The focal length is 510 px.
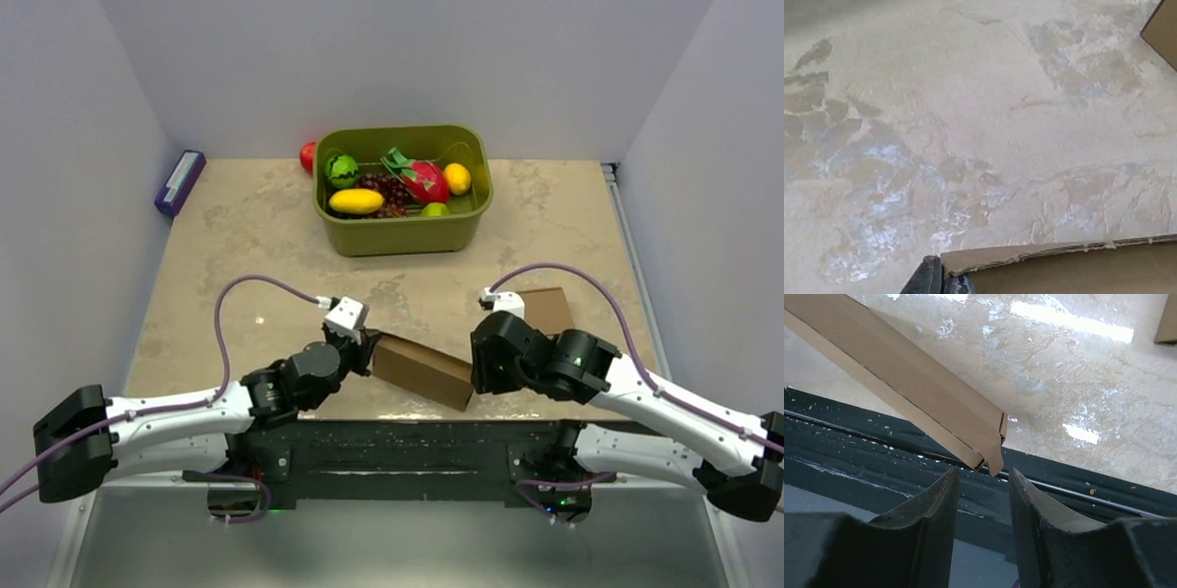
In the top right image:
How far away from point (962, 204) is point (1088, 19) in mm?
205

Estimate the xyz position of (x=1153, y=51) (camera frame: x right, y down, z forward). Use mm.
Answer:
(141, -77, 425)

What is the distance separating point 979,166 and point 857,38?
0.127 meters

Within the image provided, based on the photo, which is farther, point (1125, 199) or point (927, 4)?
point (927, 4)

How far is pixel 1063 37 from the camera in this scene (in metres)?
0.410

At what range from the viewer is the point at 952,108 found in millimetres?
350

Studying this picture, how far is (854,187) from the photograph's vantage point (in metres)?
0.304

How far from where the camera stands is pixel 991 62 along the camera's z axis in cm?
38.0

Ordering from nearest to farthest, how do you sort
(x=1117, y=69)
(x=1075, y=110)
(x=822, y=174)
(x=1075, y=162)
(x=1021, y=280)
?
(x=1021, y=280), (x=822, y=174), (x=1075, y=162), (x=1075, y=110), (x=1117, y=69)

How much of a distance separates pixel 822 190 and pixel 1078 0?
0.266 m

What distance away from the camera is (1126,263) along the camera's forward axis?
166 millimetres

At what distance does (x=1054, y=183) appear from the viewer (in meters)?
0.336

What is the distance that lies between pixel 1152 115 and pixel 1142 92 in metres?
0.022

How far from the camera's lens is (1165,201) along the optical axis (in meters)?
0.348

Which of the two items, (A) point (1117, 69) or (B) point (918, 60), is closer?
(B) point (918, 60)

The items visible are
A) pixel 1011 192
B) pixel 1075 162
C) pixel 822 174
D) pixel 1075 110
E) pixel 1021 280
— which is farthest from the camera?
pixel 1075 110

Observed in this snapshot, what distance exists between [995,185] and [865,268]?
0.097 m

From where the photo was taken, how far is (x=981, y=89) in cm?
36.5

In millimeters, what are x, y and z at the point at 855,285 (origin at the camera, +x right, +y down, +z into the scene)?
(-69, 76, 273)

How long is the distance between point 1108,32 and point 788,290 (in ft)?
1.021

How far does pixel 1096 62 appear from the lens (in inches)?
15.89

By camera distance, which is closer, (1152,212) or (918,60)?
(1152,212)

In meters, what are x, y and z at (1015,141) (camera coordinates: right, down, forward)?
(0.023, -0.003, 0.347)
